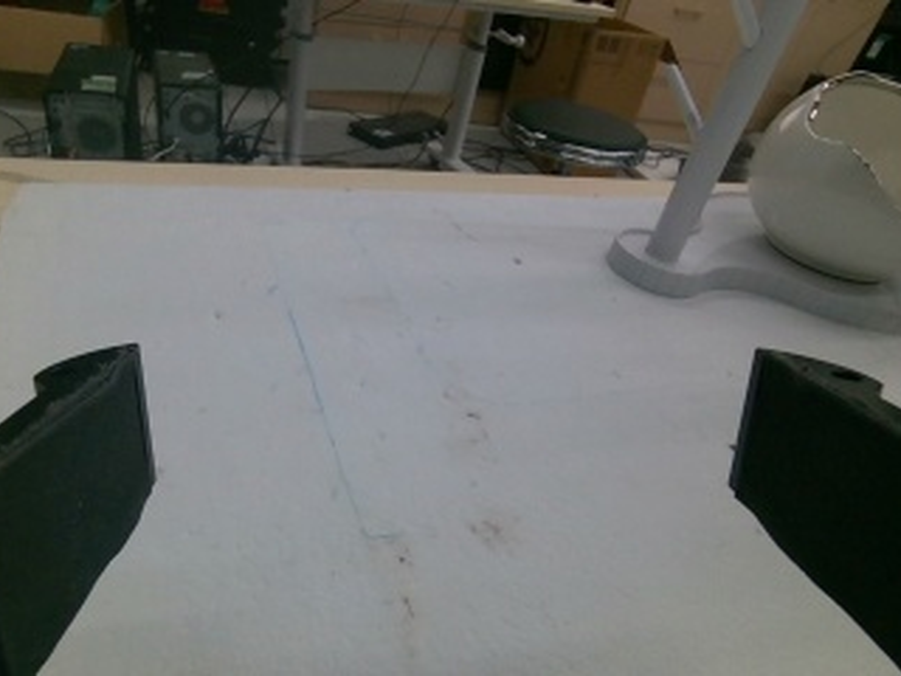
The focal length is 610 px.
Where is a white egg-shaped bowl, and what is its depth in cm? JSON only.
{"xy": [862, 167], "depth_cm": 33.5}
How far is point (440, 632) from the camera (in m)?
0.178
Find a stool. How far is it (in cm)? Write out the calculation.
Position in the image: (564, 133)
Edges: (504, 118), (642, 159)
Size in pixels = √((642 − 504)² + (159 − 118)²) = 144 px
Real size ≈ 30.4 cm
Depth = focal length × real size ÷ size in pixels = 610 × 30.4 ÷ 144 = 128.8 cm
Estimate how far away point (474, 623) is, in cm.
18.1
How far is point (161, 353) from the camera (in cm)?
25.4
